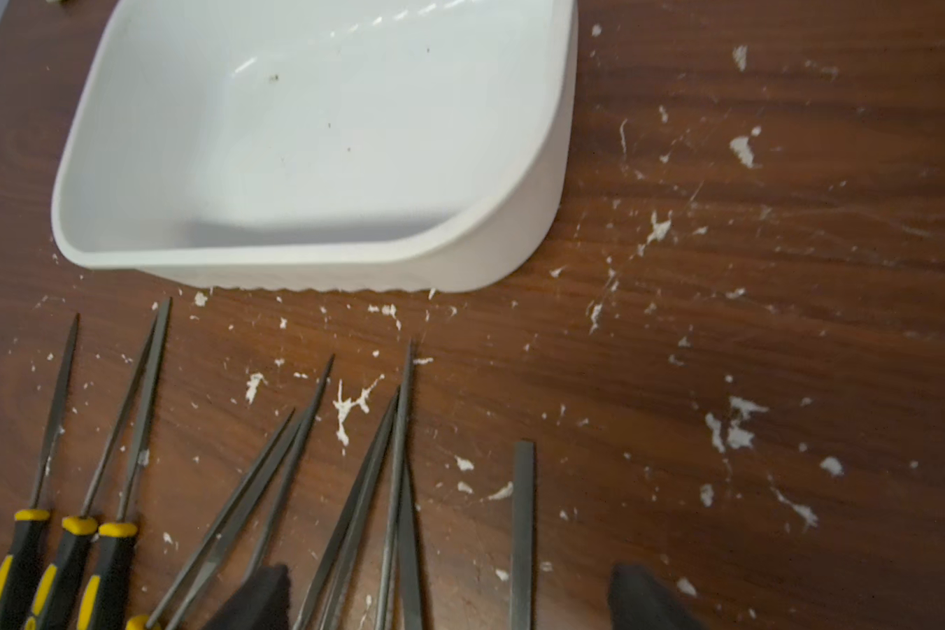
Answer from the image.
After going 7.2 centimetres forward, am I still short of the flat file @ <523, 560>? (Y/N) N
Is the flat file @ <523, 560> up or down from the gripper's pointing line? Down
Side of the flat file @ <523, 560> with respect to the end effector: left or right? Right
